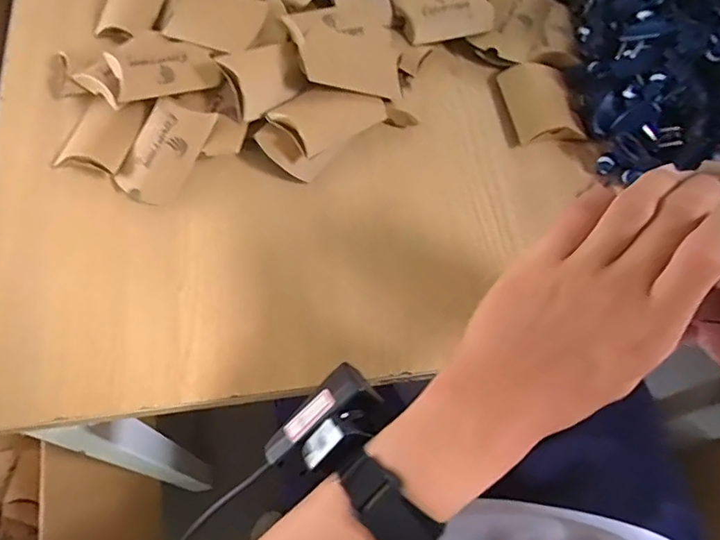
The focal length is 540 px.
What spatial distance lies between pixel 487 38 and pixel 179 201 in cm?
31.0

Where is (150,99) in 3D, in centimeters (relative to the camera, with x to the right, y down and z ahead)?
(-17.2, -14.0, 43.0)

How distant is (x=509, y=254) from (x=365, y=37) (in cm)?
22.0

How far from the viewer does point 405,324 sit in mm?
395

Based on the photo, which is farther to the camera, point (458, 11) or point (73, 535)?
point (73, 535)

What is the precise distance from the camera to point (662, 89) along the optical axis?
1.452ft

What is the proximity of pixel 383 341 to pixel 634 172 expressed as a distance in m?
0.251

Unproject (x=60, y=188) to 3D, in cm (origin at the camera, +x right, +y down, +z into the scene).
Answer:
(-24.2, -6.6, 41.7)

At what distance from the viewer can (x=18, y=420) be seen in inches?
13.16

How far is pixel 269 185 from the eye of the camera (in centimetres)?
42.0

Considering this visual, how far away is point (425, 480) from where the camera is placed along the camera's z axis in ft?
0.869

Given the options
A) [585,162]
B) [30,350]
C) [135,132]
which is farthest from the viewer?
[585,162]

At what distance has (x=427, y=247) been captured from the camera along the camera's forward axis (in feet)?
1.384

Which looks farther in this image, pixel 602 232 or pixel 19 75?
pixel 19 75

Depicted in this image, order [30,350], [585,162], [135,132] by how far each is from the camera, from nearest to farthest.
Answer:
1. [30,350]
2. [135,132]
3. [585,162]

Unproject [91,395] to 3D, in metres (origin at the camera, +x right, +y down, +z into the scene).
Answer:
(-0.180, 0.084, 0.349)

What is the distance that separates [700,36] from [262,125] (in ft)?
1.158

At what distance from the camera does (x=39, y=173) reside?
421 millimetres

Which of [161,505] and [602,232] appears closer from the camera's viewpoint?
[602,232]

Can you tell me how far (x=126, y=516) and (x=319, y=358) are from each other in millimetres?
567

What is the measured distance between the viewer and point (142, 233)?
0.401 m

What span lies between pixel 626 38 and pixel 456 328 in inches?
11.55

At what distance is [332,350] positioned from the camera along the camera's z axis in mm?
376
